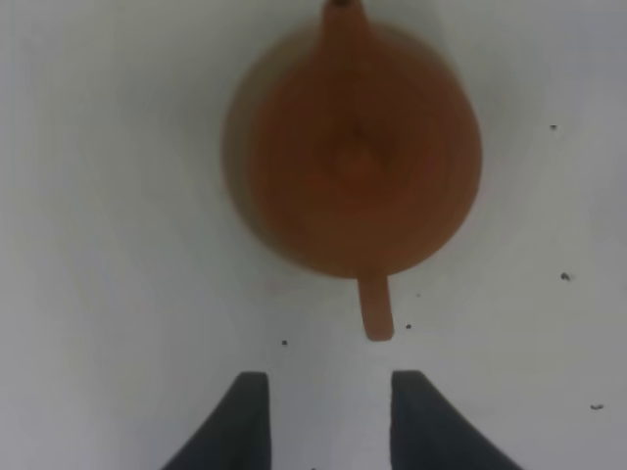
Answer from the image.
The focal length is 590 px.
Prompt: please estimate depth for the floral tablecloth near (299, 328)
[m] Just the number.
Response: not in frame

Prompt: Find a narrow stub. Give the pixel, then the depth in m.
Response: (374, 308), 0.291 m

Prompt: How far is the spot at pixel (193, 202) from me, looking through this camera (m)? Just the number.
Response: 0.292

